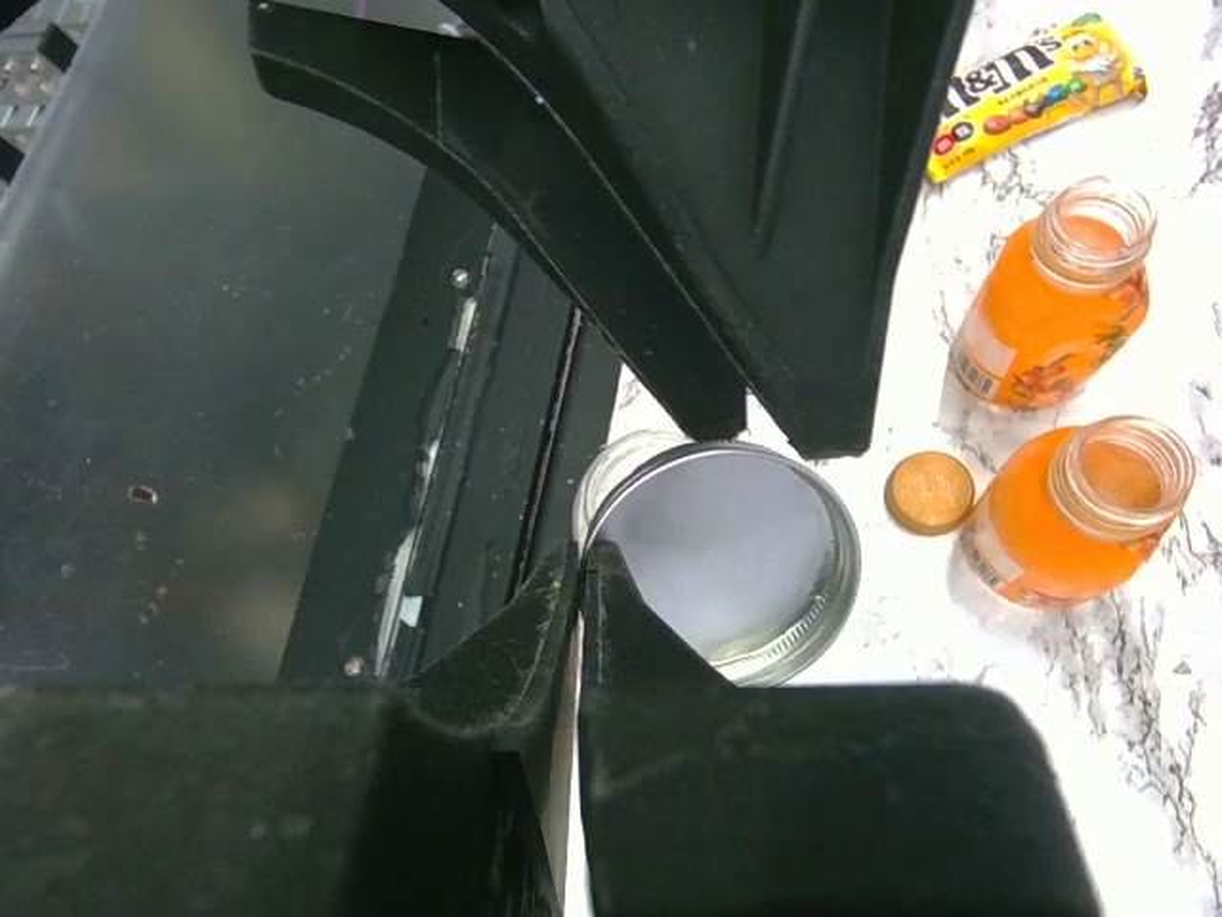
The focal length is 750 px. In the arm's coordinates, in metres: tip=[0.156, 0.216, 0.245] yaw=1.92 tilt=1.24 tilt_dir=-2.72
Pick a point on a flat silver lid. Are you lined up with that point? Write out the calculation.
Flat silver lid: at (726, 554)
Where the gripper would land if lowered straight down: (703, 668)
Error right in the image ≈ 0.027 m
Error up in the image ≈ 0.001 m
Image right, in the arm's axes = (cos(yaw), sin(yaw)) = (cos(1.92), sin(1.92)) = (-0.342, 0.940)
Image up, in the arm's axes = (-sin(yaw), cos(yaw)) = (-0.940, -0.342)
Move = error right · image right + error up · image up = 0.027 · (-0.342, 0.940) + 0.001 · (-0.940, -0.342) = (-0.010, 0.025) m
New position = tip + move = (0.156, 0.216) + (-0.010, 0.025) = (0.146, 0.241) m
Length of the move = √((-0.010)² + 0.025²) = 0.027 m
Lined up (within 0.02 m)? 0.027 ≥ 0.02, so no
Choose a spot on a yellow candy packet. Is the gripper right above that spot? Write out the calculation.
Yellow candy packet: at (1032, 86)
Where the gripper would land if lowered straight down: (703, 668)
Error right in the image ≈ 0.196 m
Error up in the image ≈ 0.296 m
Image right, in the arm's axes = (cos(yaw), sin(yaw)) = (cos(1.92), sin(1.92)) = (-0.342, 0.940)
Image up, in the arm's axes = (-sin(yaw), cos(yaw)) = (-0.940, -0.342)
Move = error right · image right + error up · image up = 0.196 · (-0.342, 0.940) + 0.296 · (-0.940, -0.342) = (-0.345, 0.083) m
New position = tip + move = (0.156, 0.216) + (-0.345, 0.083) = (-0.189, 0.299) m
Length of the move = √((-0.345)² + 0.083²) = 0.355 m
Lined up (within 0.02 m)? 0.355 ≥ 0.02, so no
